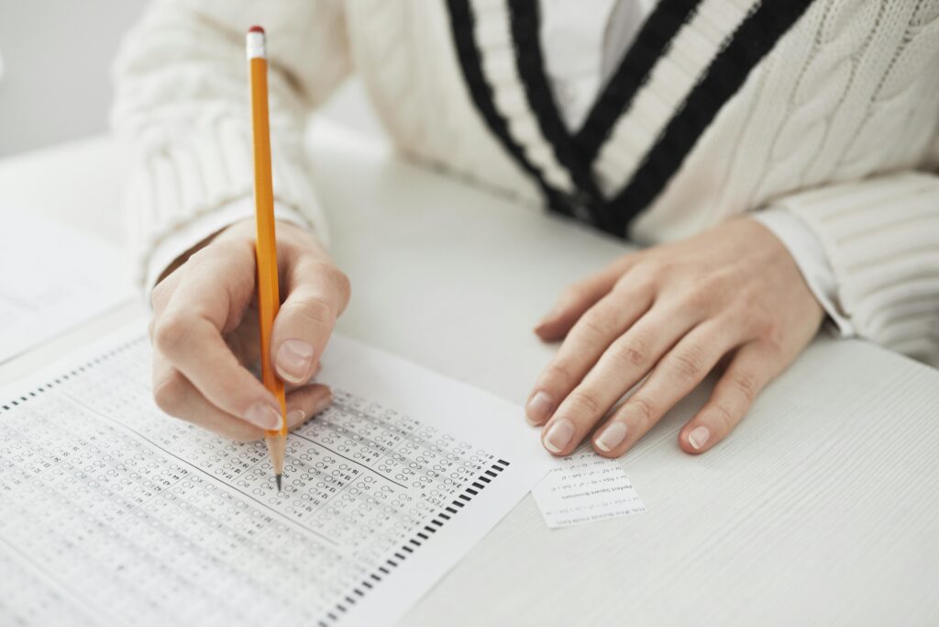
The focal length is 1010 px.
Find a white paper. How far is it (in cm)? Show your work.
Pixel: (586, 491)
Edges: (533, 496), (634, 487)
Size in the image = sqrt((634 - 533)^2 + (496 - 487)^2) = 101 px
Actual size: about 3.9 cm
Depth = focal length * actual size / size in the image = 1010 * 3.9 / 101 = 39.0 cm
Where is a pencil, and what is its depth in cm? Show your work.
Pixel: (264, 237)
Edges: (252, 27), (279, 488)
Size in the image = sqrt((279 - 252)^2 + (488 - 27)^2) = 462 px
Actual size: about 18.4 cm
Depth = focal length * actual size / size in the image = 1010 * 18.4 / 462 = 40.2 cm
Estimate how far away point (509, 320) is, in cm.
49.0
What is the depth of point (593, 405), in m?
0.41
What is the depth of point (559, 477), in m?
0.39
